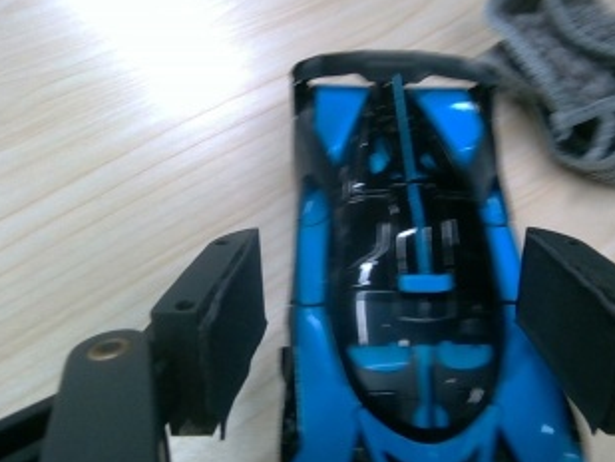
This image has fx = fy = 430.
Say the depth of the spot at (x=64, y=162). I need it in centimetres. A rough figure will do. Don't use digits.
Seventeen centimetres

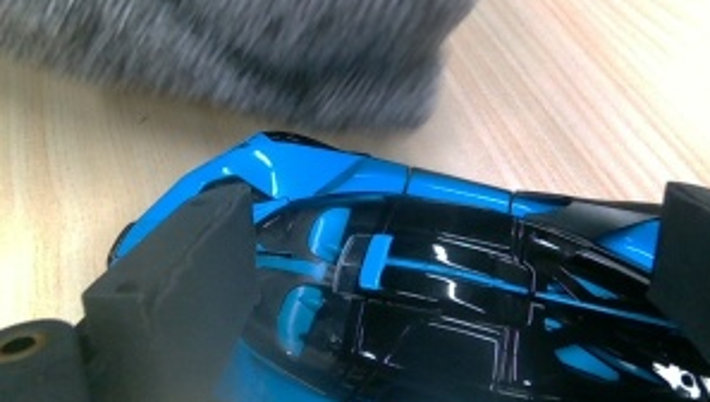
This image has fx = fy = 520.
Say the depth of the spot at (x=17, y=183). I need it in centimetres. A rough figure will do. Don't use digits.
Sixteen centimetres

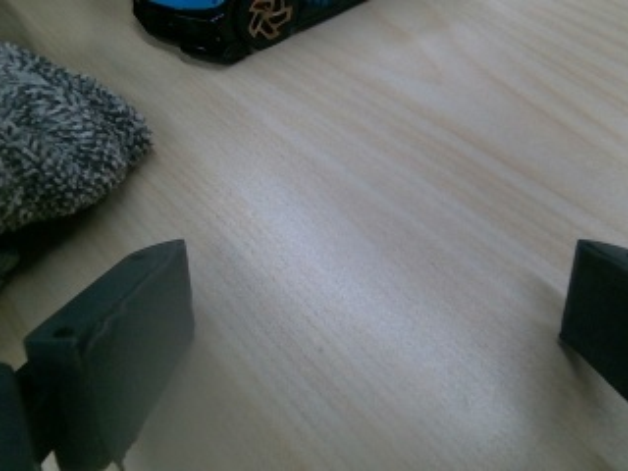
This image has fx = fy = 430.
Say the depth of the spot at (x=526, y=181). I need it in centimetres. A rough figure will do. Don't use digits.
Twelve centimetres

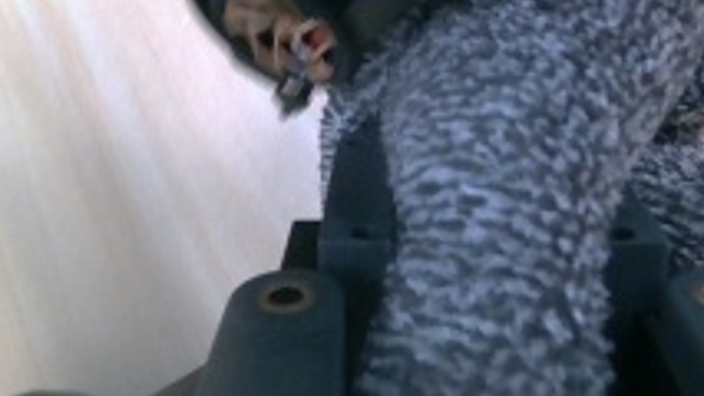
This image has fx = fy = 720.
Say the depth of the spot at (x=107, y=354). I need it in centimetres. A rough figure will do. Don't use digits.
Seventeen centimetres

